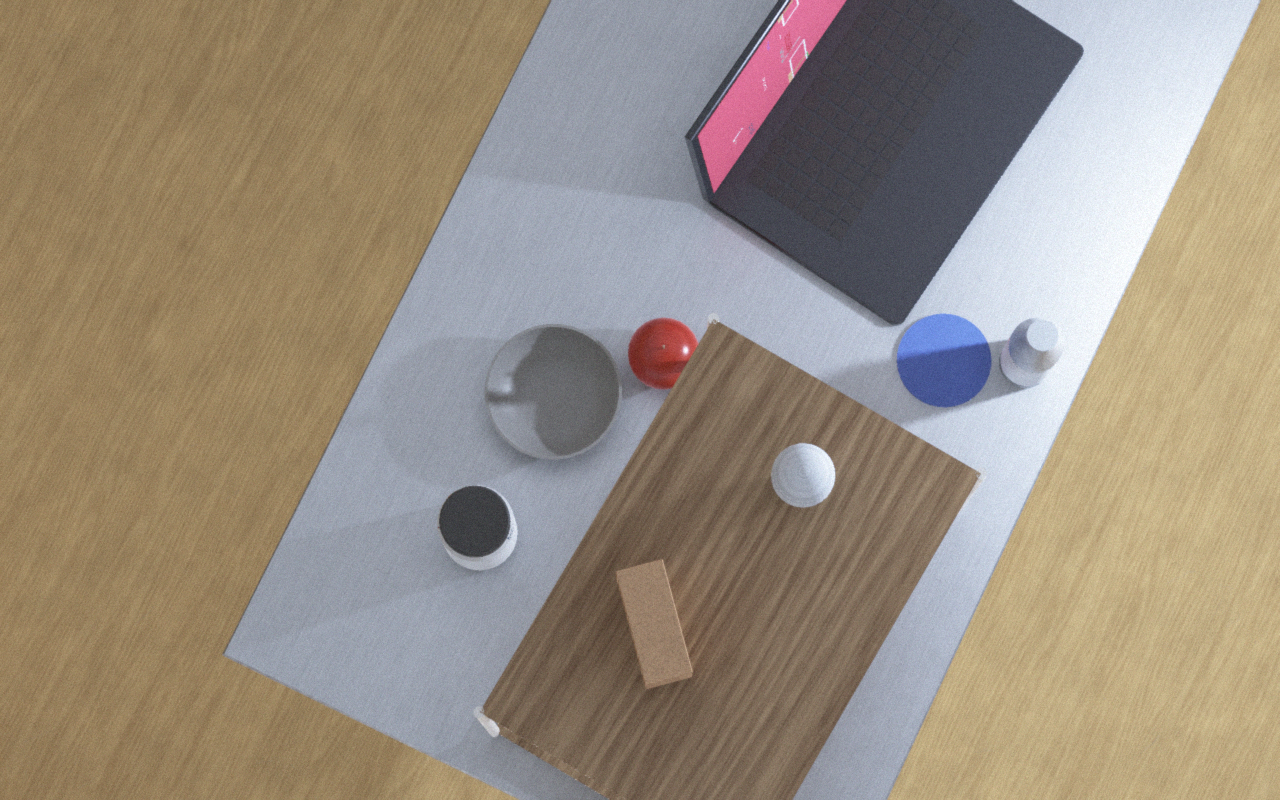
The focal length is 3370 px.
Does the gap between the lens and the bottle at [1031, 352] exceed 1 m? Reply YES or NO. YES.
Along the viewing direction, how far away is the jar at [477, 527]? Maybe 3.21 m.
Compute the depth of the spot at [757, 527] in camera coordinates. Roughly 3.02 m from the viewpoint.
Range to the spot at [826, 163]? Approximately 3.36 m.
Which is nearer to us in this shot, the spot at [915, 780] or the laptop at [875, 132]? The laptop at [875, 132] is nearer.
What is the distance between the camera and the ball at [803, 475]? Roughly 2.97 m from the viewpoint.
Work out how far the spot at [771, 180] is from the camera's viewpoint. I'd say 3.36 m.
